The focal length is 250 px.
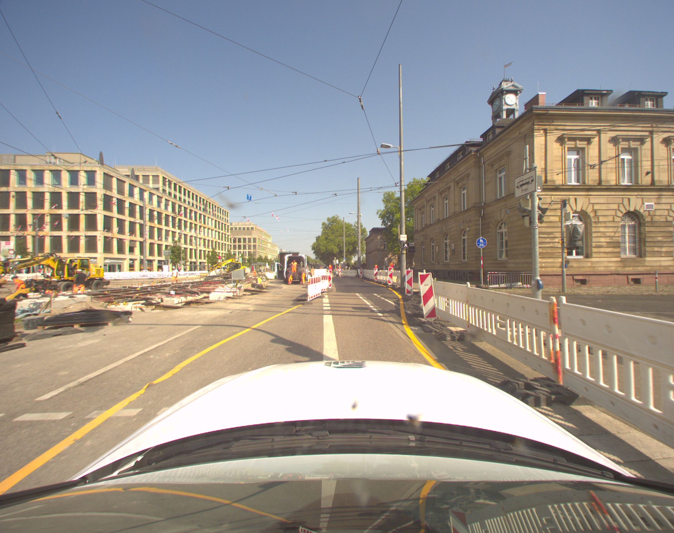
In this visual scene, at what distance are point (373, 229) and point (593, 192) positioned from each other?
5417 centimetres

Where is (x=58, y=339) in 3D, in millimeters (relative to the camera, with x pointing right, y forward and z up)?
(-6016, 5355, -1561)

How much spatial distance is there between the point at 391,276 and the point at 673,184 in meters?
17.5

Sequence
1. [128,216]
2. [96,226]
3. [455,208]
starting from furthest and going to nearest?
1. [128,216]
2. [96,226]
3. [455,208]

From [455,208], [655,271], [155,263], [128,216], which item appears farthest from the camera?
[155,263]

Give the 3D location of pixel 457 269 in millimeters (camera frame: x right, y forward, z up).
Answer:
(10555, 23107, -375)

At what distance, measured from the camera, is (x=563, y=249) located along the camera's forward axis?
14.9 meters

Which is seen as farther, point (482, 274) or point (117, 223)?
point (117, 223)

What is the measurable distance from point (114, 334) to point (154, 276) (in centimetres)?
3937

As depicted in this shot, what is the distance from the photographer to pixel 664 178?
15377 millimetres

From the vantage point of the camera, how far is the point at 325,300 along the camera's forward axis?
10745 mm

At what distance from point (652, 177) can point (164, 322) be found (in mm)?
26116

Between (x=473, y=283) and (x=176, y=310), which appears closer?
(x=176, y=310)

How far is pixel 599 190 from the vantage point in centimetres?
1503

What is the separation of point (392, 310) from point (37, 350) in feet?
26.9

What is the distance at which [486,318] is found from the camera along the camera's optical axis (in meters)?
4.38

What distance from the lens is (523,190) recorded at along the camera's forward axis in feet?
17.4

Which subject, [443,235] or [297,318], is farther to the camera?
[443,235]

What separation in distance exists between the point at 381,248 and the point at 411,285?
173 ft

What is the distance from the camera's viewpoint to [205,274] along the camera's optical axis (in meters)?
43.5

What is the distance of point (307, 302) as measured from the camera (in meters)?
9.94

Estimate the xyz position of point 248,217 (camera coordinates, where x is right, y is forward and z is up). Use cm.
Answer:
(-713, 1925, 358)

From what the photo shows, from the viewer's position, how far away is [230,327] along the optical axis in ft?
20.5
